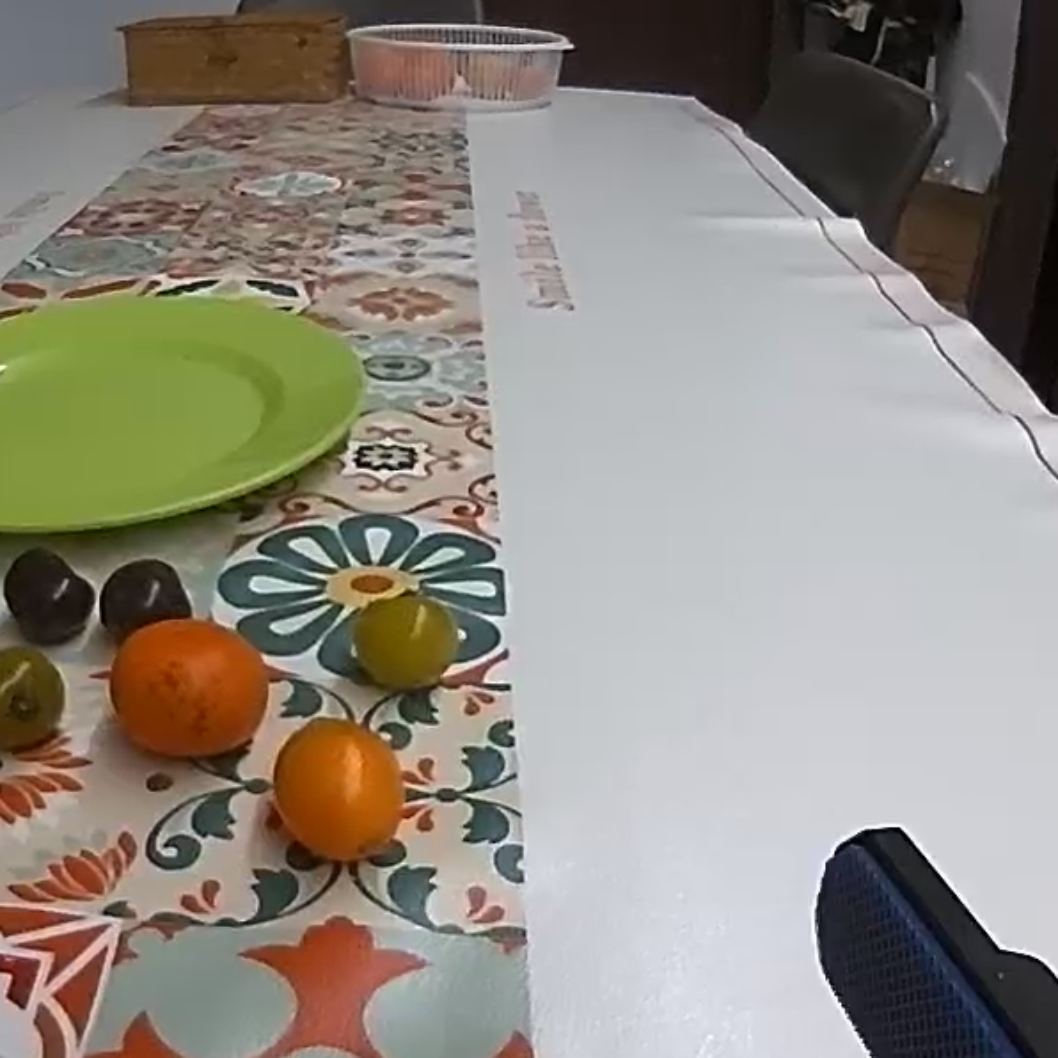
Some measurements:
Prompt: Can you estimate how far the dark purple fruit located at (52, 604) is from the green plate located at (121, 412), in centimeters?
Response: 15.7 cm

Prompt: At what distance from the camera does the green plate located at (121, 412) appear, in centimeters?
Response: 45.9 cm

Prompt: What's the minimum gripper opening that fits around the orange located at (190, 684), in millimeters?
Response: 41 mm

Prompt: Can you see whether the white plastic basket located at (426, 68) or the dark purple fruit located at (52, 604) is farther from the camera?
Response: The white plastic basket

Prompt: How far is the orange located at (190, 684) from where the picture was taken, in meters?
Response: 0.266 m

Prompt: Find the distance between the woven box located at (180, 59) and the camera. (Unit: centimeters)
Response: 119.6 cm

